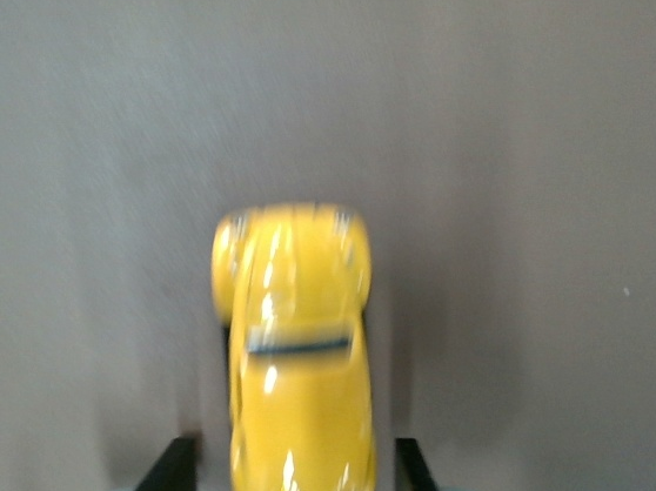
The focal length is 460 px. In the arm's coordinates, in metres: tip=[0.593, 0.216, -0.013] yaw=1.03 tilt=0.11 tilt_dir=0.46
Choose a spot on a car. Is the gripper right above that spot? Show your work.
Car: pixel (292, 263)
Going straight down, the gripper lands at: (294, 455)
Offset right in the picture ≈ 0.001 m
Offset up in the picture ≈ 0.073 m
Picture right, in the arm's axes = (cos(yaw), sin(yaw)) = (cos(1.03), sin(1.03)) = (0.515, 0.857)
Picture up, in the arm's axes = (-sin(yaw), cos(yaw)) = (-0.857, 0.515)
Move = offset right × picture right + offset up × picture up = 0.001 × (0.515, 0.857) + 0.073 × (-0.857, 0.515) = (-0.062, 0.038) m
Target = tip + move = (0.593, 0.216) + (-0.062, 0.038) = (0.531, 0.254) m
Length of the move = √((-0.062)² + 0.038²) = 0.073 m
Lined up (within 0.02 m)? 0.073 ≥ 0.02, so no
